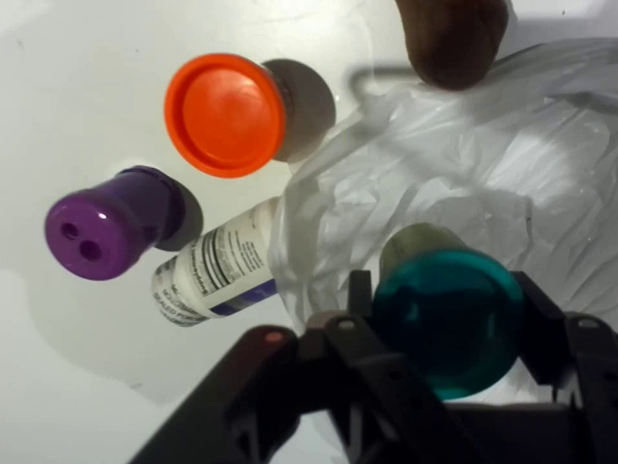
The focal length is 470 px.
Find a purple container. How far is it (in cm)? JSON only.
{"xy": [109, 221], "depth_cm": 21.8}
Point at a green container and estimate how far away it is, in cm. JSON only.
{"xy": [446, 314], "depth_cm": 14.5}
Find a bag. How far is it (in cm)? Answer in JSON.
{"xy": [580, 163], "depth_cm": 23.6}
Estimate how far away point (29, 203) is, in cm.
29.3
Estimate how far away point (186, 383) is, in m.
0.333
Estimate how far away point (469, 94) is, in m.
0.206
